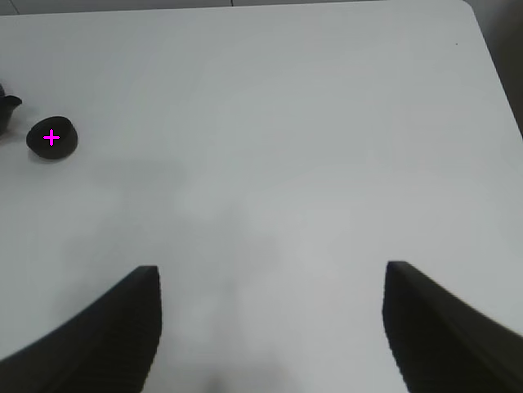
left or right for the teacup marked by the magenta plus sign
My answer: left.
